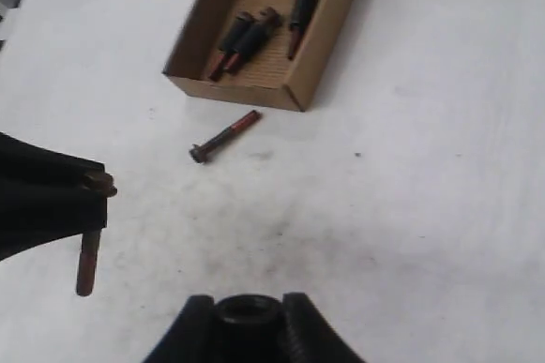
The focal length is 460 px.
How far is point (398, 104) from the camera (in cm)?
34.8
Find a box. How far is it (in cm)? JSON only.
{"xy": [285, 83], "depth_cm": 36.2}
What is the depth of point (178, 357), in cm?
8.5
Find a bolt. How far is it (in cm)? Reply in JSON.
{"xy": [200, 152], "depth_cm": 41.9}
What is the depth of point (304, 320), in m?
0.10
